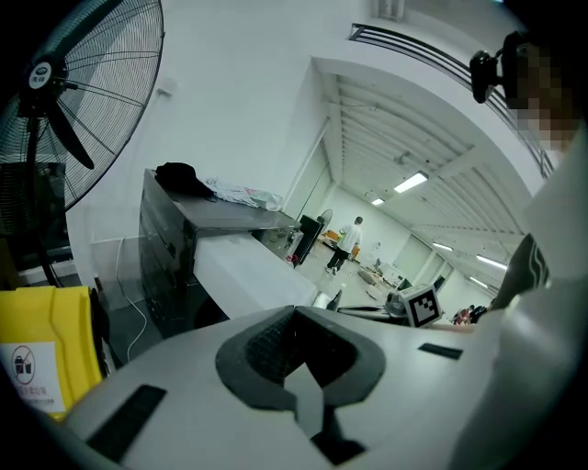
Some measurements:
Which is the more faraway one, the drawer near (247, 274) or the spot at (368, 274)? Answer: The spot at (368, 274) is the more distant one.
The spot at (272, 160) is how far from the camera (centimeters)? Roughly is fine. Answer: Roughly 141 cm from the viewpoint.
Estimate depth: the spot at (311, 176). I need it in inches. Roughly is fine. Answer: Estimated at 120 in.
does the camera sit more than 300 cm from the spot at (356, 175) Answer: Yes.
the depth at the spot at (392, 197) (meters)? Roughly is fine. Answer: Close to 3.59 m.
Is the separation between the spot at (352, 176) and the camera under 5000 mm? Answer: Yes.
